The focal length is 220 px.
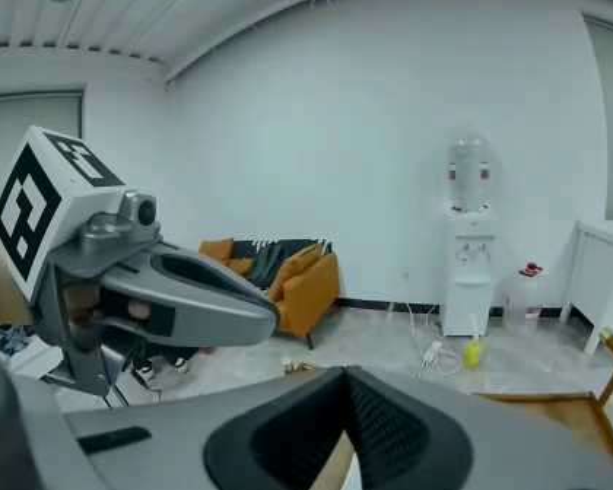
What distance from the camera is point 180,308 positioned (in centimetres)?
11.4

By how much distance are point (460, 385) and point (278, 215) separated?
1.89 metres

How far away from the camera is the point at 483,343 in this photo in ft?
3.54

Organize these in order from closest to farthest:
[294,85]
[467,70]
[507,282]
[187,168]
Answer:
1. [467,70]
2. [507,282]
3. [294,85]
4. [187,168]

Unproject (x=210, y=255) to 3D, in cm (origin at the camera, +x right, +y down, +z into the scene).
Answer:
(-102.4, 10.7, 230.6)

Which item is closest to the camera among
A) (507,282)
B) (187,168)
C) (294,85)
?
(507,282)

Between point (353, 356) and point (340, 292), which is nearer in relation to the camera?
point (353, 356)

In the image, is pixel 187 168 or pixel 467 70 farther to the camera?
pixel 187 168

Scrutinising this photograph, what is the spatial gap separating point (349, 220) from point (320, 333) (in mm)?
915

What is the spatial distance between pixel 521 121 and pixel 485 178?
21.62 inches

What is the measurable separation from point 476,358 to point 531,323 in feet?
1.83

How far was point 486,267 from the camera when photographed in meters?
1.05

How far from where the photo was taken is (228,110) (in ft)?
6.54

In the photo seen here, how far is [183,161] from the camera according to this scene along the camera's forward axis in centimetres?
248.5

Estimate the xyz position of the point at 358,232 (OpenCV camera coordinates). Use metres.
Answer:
(0.404, -0.101, 1.684)

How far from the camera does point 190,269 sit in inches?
6.70

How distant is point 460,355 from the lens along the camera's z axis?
105.6cm

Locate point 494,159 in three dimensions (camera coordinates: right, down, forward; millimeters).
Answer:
(1183, -587, 1063)

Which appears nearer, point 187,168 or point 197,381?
point 197,381

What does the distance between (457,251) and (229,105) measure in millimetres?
2344

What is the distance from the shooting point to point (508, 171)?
3.384ft

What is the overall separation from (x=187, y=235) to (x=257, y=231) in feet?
4.00

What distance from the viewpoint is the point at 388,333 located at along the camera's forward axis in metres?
1.46
